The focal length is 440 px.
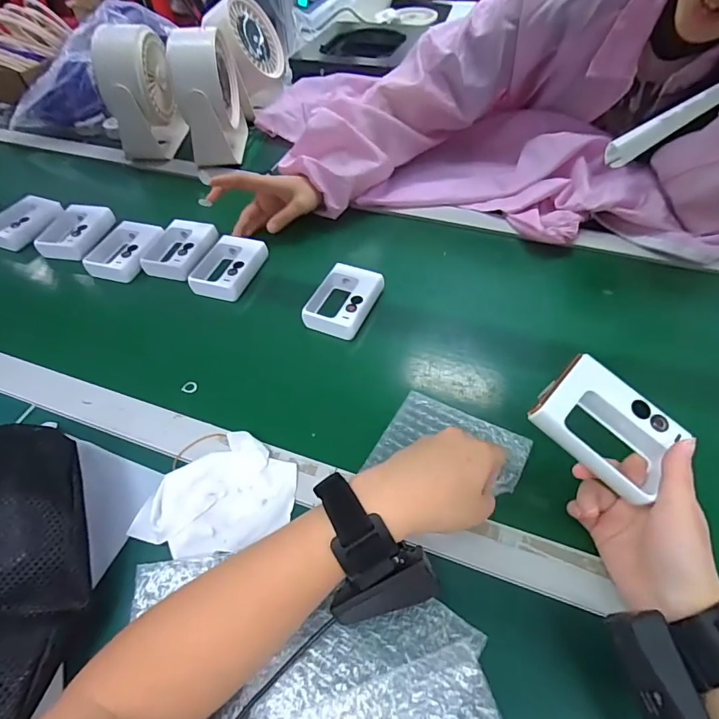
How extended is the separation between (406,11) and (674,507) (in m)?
1.313

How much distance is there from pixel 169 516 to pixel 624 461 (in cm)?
36.2

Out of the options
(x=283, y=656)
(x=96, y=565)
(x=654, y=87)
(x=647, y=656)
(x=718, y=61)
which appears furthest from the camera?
(x=654, y=87)

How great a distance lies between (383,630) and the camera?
1.015 feet

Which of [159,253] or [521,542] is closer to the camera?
[521,542]

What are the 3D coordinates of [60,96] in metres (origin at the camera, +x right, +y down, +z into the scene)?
(-0.525, -0.461, 0.767)

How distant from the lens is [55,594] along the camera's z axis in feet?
0.980

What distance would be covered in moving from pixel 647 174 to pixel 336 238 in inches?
17.58

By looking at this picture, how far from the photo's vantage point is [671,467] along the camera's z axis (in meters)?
0.286

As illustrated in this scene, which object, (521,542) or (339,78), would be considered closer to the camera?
(521,542)

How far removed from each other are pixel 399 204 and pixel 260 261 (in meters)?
0.227

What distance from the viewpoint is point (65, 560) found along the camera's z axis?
310 mm

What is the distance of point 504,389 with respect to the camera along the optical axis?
44.5 cm

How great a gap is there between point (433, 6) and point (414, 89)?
0.784 m

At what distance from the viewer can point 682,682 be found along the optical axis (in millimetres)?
244

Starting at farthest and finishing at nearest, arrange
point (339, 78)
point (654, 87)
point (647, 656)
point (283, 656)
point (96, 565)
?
point (339, 78)
point (654, 87)
point (96, 565)
point (283, 656)
point (647, 656)

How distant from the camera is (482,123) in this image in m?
0.710

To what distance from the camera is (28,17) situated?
848 millimetres

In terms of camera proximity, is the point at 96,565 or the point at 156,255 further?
the point at 156,255

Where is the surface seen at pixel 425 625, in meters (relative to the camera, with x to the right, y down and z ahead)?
(0.047, 0.189, 0.310)

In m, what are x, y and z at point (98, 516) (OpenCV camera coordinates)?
(-0.208, 0.125, 0.348)

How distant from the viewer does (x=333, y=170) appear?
0.586 metres

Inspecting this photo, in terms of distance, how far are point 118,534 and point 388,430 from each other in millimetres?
247
